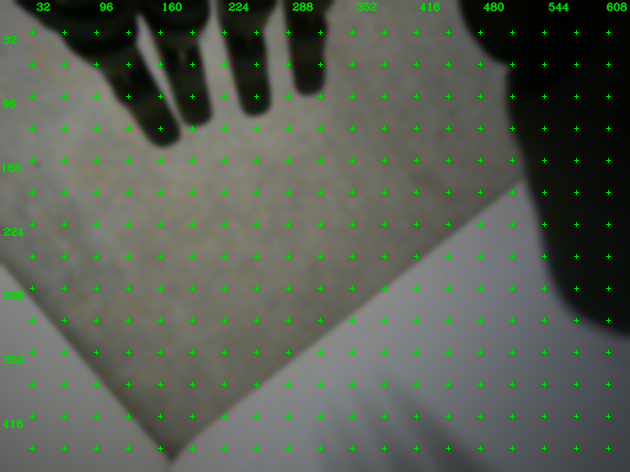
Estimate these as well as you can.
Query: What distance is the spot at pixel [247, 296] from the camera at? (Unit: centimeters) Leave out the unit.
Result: 61.0
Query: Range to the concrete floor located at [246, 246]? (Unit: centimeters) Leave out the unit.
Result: 60.7
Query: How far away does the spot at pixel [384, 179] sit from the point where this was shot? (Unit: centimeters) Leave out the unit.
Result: 63.7
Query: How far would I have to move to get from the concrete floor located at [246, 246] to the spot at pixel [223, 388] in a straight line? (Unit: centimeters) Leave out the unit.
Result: 22.9
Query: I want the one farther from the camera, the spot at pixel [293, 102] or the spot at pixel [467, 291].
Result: spot at pixel [293, 102]
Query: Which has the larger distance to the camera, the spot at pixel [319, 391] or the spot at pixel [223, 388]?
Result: spot at pixel [223, 388]
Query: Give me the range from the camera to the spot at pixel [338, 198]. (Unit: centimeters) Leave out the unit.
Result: 62.6
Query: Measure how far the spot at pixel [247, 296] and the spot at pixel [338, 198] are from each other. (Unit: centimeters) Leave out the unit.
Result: 21.3
